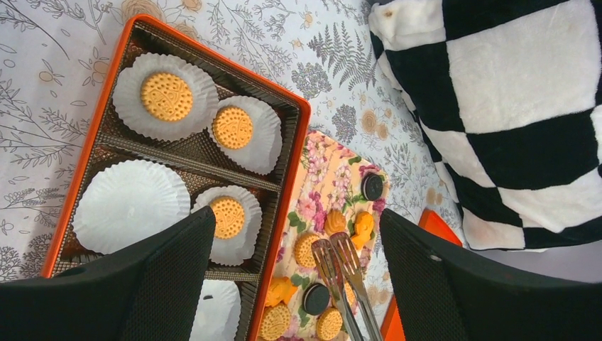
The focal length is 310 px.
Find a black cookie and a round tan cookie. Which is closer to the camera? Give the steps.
Black cookie: at (316, 296), depth ~ 44.3 cm
Round tan cookie: at (166, 94), depth ~ 30.1 cm
Comparison: 30.1 < 44.3
Closer: round tan cookie
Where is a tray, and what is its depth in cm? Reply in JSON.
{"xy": [191, 155], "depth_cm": 32.8}
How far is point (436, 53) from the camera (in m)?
0.447
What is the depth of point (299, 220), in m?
0.430
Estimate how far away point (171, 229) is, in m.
0.112
